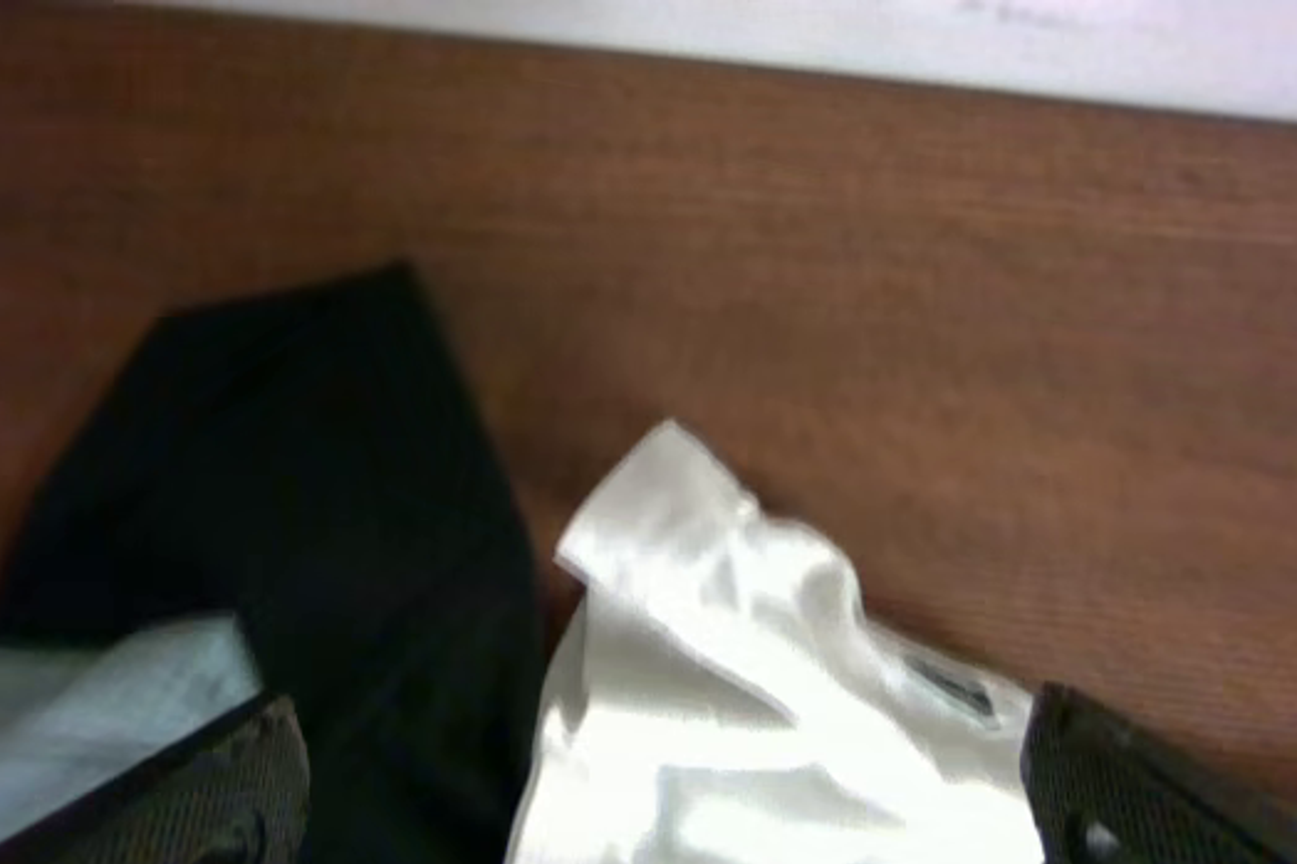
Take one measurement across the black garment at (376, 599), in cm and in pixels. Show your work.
Physical span ≈ 11.3 cm
Edge pixels: (112, 389), (533, 723)
Span in the image = √((533 − 112)² + (723 − 389)²) = 537 px
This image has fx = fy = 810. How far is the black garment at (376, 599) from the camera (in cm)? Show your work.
Distance = focal length × physical span ÷ span in the image = 810 × 11.3 ÷ 537 = 17.0 cm
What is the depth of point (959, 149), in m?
0.186
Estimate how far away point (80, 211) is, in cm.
18.4
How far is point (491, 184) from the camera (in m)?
0.185
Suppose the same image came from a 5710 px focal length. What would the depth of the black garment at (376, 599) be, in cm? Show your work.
Distance = focal length × physical span ÷ span in the image = 5710 × 11.3 ÷ 537 = 120.2 cm
